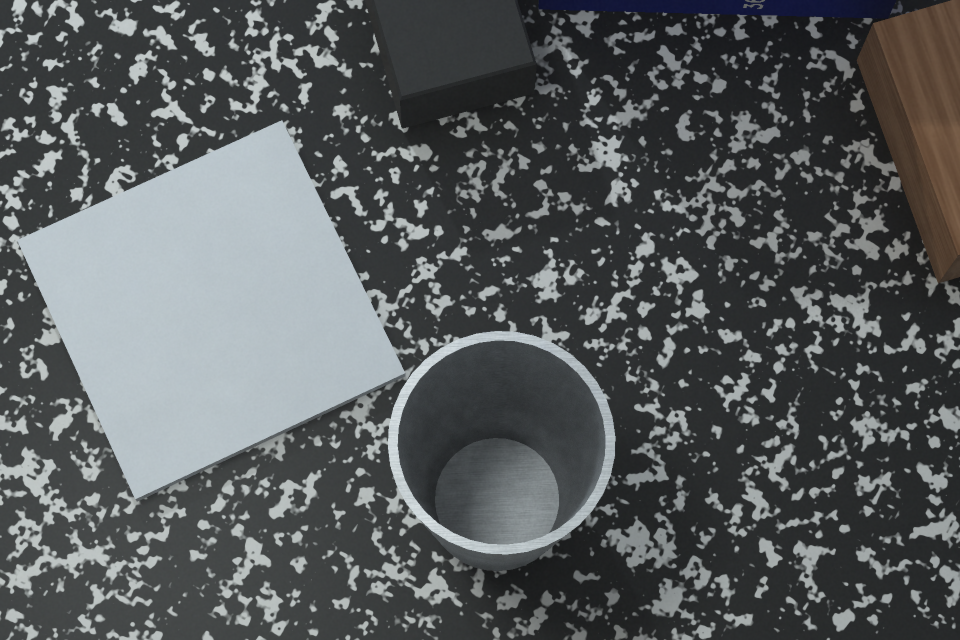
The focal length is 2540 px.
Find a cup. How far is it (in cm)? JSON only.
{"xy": [501, 447], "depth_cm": 88.1}
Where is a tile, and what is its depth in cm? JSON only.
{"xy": [210, 310], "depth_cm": 89.1}
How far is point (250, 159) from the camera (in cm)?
90.5
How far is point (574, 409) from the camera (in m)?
0.812
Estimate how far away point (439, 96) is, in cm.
89.0
